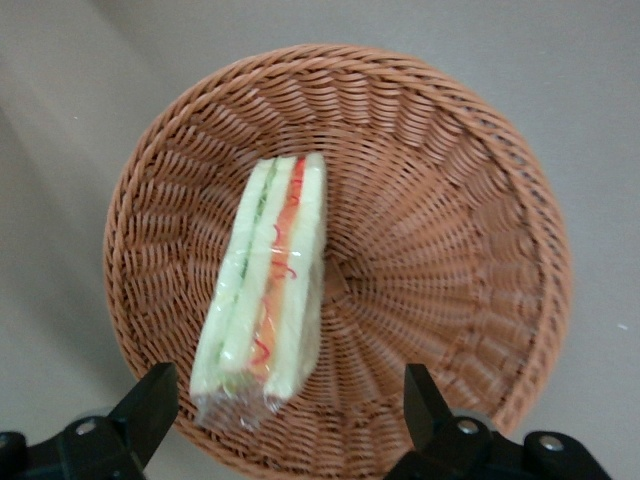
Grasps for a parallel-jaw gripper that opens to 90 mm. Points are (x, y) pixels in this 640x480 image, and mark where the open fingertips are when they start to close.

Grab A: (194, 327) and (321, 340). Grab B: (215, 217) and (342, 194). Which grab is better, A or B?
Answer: A

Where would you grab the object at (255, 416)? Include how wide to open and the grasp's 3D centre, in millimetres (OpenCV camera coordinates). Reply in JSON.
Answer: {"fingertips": [[183, 320], [332, 314]], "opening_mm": 81, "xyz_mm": [-35, 38, 201]}

